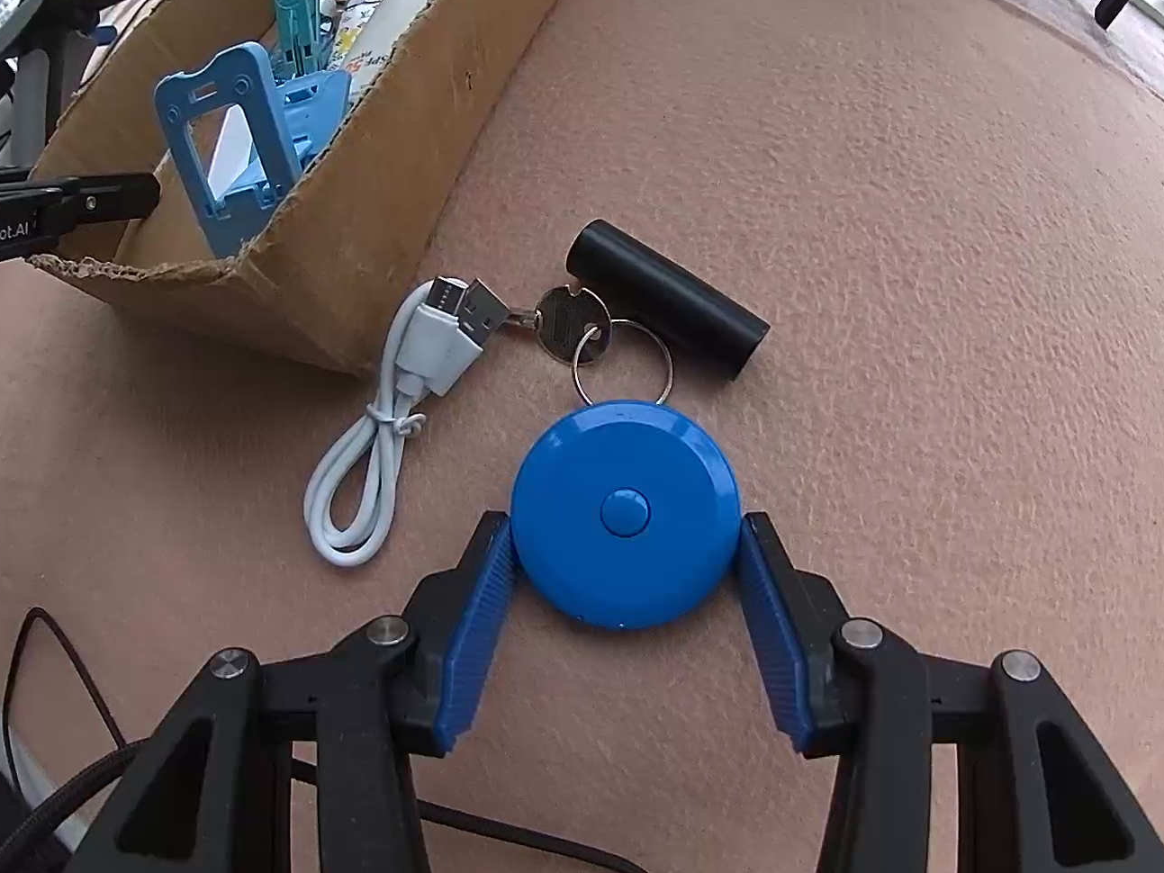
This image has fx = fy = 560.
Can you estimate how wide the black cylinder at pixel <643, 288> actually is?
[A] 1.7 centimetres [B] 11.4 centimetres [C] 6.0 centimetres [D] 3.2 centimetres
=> A
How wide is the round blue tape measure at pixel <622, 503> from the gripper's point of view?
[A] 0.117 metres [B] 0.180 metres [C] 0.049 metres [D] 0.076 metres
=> C
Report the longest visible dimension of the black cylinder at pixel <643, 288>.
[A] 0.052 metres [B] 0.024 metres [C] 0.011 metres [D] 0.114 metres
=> A
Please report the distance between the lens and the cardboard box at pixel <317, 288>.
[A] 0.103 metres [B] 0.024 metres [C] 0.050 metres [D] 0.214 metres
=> A
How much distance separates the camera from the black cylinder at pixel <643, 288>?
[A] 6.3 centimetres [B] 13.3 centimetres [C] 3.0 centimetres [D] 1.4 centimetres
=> B
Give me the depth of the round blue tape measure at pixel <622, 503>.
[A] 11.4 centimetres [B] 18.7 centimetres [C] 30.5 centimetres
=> A
